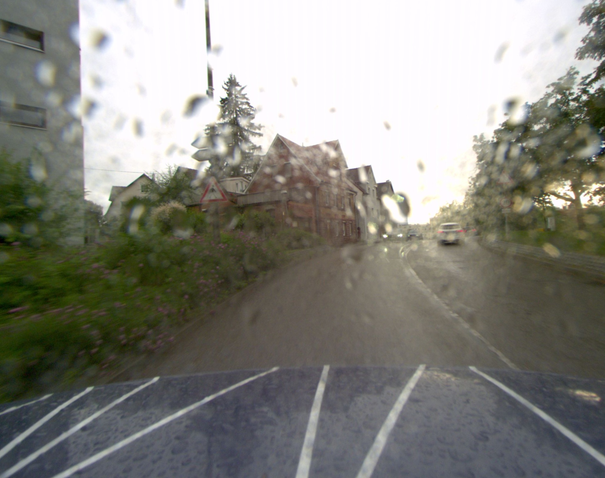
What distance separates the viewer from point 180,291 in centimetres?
525

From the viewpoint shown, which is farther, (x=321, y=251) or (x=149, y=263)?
(x=321, y=251)

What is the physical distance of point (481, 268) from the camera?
30.2ft

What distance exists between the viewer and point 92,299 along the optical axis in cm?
375

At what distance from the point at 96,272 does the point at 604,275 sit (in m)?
10.7

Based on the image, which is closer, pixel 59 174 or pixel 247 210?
pixel 59 174

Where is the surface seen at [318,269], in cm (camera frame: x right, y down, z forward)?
(65, 111, 1057)

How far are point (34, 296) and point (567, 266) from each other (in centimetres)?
1150

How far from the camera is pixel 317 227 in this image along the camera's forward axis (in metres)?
25.5

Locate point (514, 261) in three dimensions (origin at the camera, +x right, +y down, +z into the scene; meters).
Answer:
(8.16, 0.86, 10.23)

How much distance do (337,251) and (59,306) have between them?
50.0 ft

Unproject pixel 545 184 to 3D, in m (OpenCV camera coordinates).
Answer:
(13.66, -3.06, 14.55)

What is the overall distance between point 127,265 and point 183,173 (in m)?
24.3

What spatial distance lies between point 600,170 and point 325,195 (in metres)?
19.1

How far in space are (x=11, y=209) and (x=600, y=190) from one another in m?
16.5

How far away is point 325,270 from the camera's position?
34.6 feet

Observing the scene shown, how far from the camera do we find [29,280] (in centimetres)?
404

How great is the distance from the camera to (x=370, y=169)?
3906cm

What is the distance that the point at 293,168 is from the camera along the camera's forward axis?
26.6m

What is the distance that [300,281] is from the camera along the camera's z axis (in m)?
8.56

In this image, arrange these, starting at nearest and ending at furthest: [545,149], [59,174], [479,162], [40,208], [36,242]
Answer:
[36,242], [40,208], [59,174], [545,149], [479,162]

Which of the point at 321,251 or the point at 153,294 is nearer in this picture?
the point at 153,294

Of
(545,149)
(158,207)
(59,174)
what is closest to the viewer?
(59,174)
